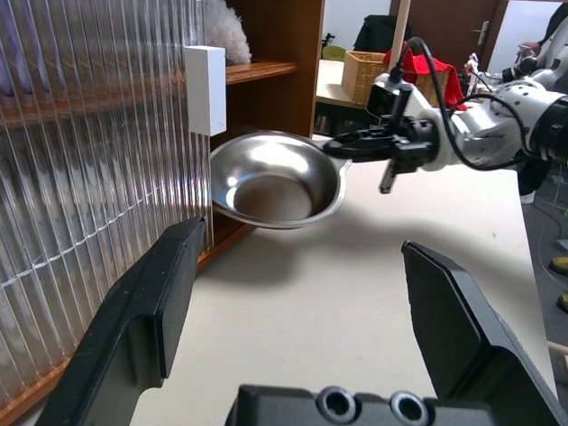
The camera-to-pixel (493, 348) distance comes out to 7 cm.
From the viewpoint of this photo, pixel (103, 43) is 19 cm away.
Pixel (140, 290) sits 7 cm from the camera.
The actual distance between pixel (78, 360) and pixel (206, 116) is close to 21 cm.
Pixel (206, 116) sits 25 cm from the camera.
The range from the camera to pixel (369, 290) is 33 cm.
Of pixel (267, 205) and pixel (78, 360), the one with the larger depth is pixel (267, 205).
